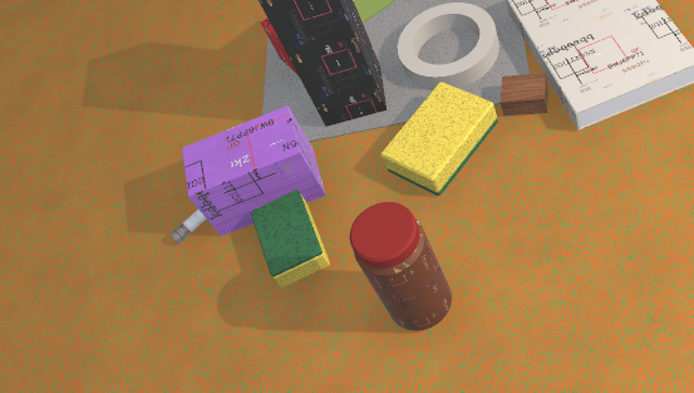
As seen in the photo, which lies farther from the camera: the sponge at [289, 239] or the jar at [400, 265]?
the sponge
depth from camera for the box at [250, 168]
823 mm
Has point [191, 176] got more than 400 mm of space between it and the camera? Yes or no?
yes
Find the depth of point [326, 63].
849 mm
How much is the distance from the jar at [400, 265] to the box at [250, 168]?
227 mm
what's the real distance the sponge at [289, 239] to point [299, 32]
204 mm
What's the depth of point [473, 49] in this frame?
891 mm
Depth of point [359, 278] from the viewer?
808 mm
